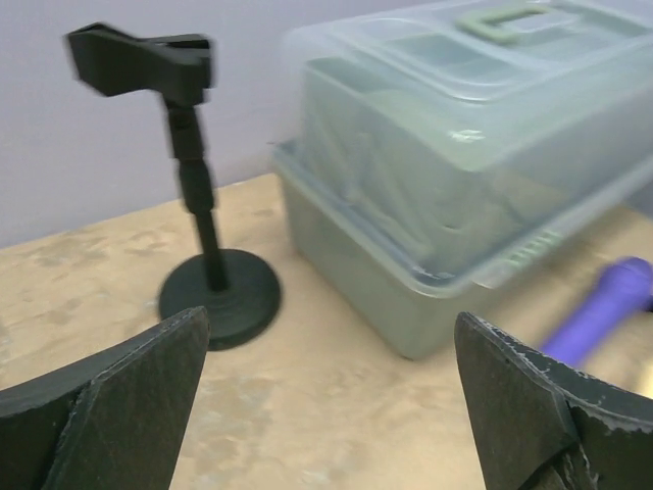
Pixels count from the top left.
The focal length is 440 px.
Query: Is it point (59, 136) or point (644, 408) that's farther from the camera?
Result: point (59, 136)
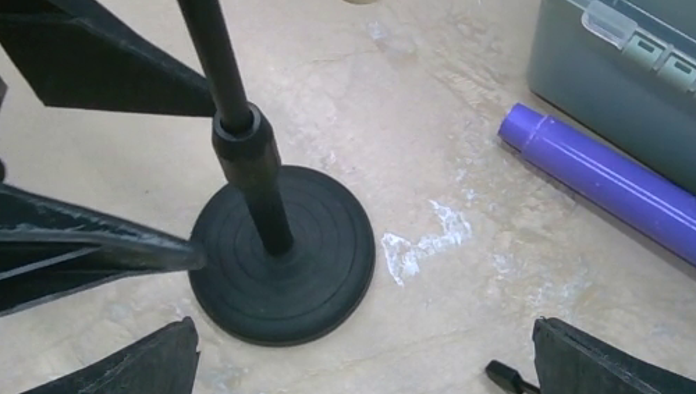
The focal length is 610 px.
Query: Is it point (490, 320) or point (407, 106) that's farther from the camera?
Result: point (407, 106)
